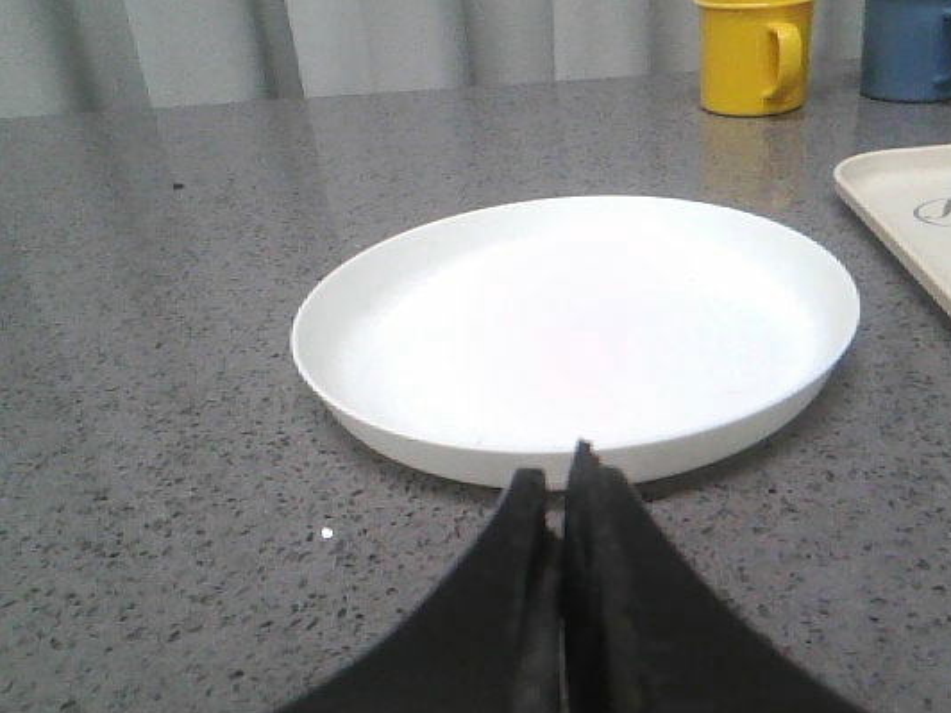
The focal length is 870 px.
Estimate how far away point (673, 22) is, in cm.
69.3
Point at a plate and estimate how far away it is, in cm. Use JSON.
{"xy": [655, 329], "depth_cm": 30.7}
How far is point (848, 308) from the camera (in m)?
0.276
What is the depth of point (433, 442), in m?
0.223
